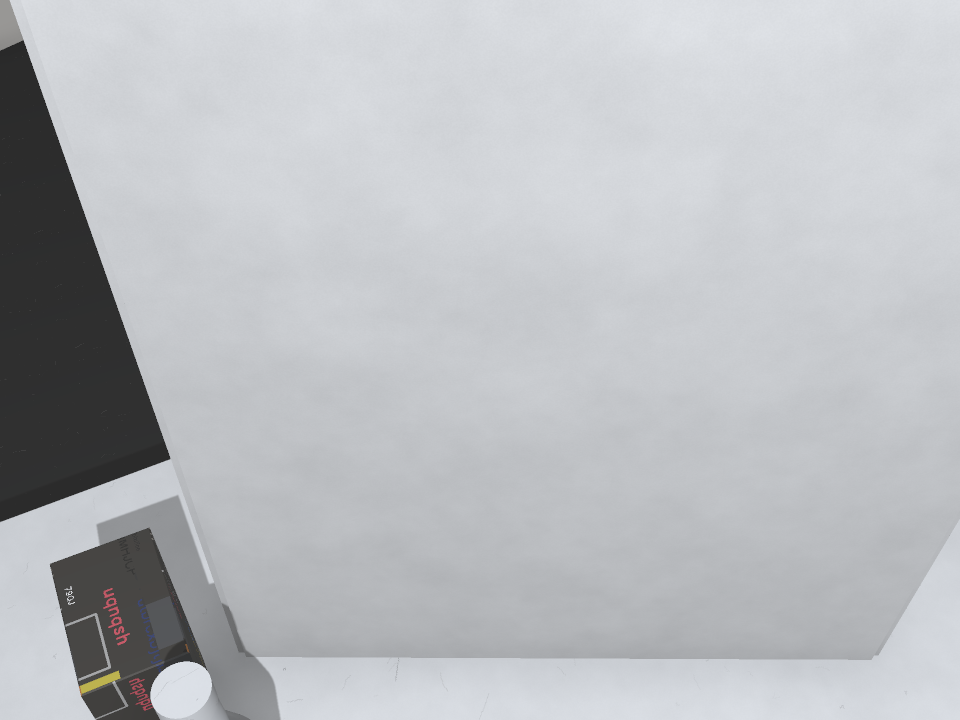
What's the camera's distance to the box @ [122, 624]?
Maybe 613 mm.
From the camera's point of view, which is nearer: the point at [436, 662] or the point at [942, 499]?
the point at [942, 499]
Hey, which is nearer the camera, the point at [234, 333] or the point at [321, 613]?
The point at [234, 333].
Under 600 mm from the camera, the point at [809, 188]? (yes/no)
Yes
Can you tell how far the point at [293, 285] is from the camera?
It's 510 mm away.
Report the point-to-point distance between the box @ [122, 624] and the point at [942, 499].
About 485 mm.
